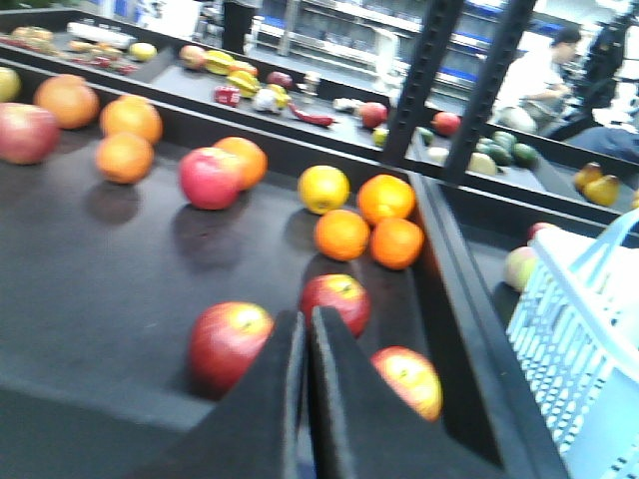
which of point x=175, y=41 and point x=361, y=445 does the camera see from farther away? Point x=175, y=41.
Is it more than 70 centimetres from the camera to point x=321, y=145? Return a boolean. True
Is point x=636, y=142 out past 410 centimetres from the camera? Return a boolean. False
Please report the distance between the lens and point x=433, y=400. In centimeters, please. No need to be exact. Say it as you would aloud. Forty centimetres.
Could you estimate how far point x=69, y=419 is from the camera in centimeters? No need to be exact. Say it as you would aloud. Thirty-two centimetres.
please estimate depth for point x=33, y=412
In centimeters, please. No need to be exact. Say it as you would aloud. Thirty-two centimetres.
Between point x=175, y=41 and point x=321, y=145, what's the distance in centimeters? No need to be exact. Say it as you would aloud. Eighty-eight centimetres.
